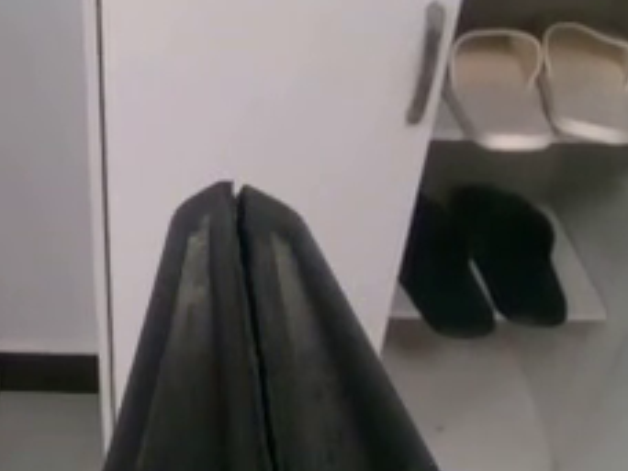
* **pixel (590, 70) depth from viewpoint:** 831mm
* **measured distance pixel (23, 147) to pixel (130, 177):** 327mm
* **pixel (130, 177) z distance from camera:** 673mm
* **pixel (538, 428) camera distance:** 1049mm
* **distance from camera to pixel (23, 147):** 943mm
